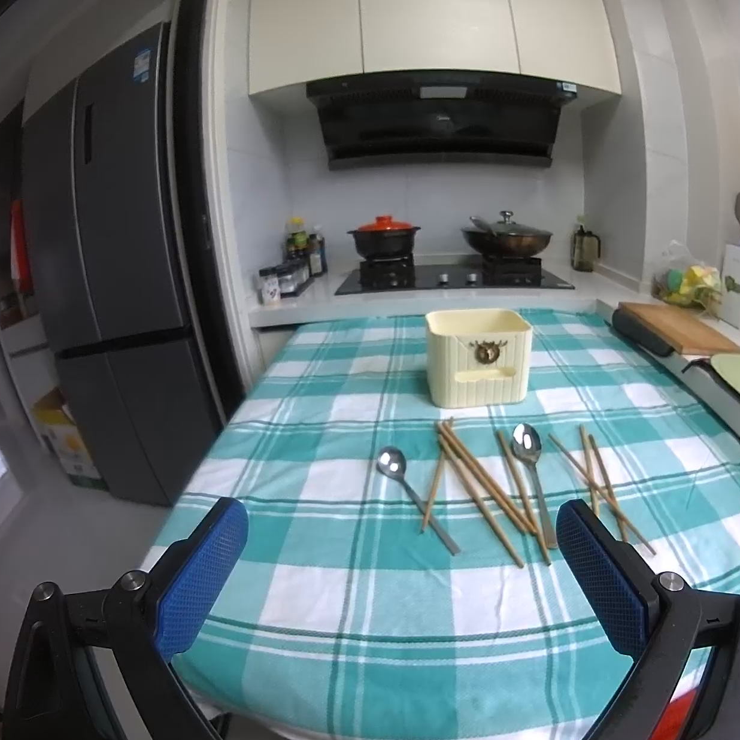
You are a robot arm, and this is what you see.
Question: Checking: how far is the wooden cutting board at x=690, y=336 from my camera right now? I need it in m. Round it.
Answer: Looks like 0.63 m.

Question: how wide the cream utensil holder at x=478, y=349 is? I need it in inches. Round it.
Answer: Best guess: 6 in.

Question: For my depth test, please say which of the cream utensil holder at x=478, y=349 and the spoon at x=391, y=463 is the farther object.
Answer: I'd go with the cream utensil holder.

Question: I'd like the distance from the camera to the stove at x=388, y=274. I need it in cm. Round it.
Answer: Somewhere near 120 cm.

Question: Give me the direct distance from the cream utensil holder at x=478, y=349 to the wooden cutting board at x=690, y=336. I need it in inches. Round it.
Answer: Roughly 21 in.

